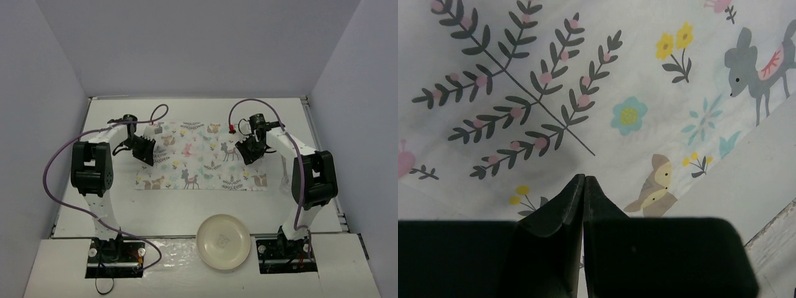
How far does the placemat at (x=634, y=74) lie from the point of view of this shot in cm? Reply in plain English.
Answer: The placemat at (x=634, y=74) sits about 14.7 centimeters away.
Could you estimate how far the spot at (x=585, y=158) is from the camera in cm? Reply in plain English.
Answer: The spot at (x=585, y=158) sits about 16.0 centimeters away.
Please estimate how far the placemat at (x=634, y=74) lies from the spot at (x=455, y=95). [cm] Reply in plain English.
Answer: They're about 9.8 centimeters apart.
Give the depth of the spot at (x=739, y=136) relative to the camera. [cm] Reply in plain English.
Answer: I'd estimate 21.5 centimeters.
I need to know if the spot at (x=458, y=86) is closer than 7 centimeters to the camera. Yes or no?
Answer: no
